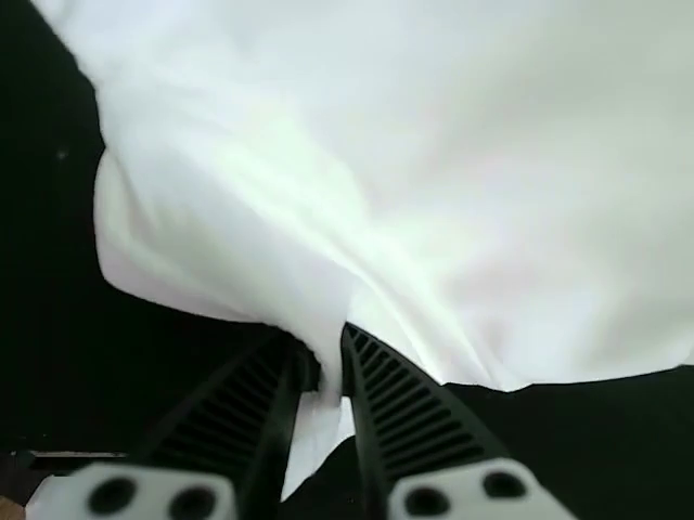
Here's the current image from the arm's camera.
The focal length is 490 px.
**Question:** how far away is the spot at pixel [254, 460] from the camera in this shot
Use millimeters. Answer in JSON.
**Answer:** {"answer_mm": 82}

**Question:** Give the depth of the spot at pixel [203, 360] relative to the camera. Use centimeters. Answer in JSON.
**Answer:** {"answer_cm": 19.3}

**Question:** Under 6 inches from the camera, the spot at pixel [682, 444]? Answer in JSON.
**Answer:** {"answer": false}

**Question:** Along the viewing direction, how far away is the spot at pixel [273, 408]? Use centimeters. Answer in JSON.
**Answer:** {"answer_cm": 9.5}

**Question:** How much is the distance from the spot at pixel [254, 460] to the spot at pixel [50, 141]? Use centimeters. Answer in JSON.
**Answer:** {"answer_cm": 12.3}

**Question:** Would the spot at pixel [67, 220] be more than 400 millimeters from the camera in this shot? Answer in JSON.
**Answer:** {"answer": false}

